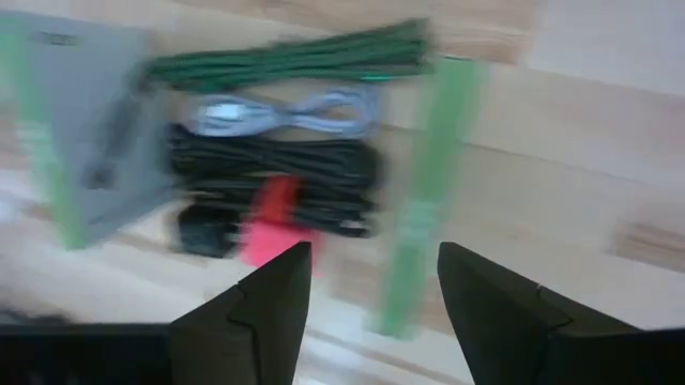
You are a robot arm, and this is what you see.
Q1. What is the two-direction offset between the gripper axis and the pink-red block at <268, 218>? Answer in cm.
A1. left: 5.6 centimetres, down: 3.3 centimetres

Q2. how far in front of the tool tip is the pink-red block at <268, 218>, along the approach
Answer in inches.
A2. 3.8 inches

